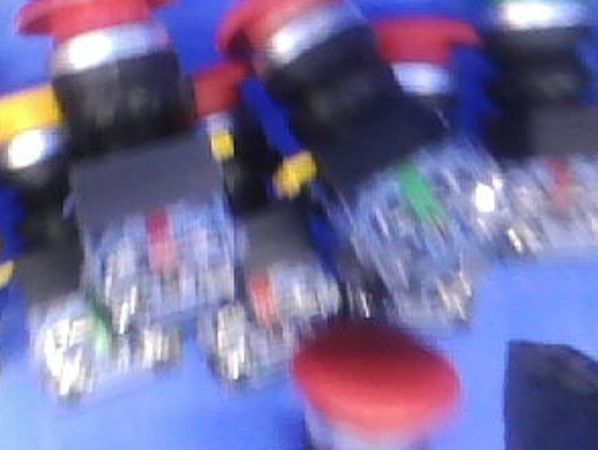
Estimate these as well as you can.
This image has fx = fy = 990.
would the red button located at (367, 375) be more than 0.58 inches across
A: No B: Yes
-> B: Yes
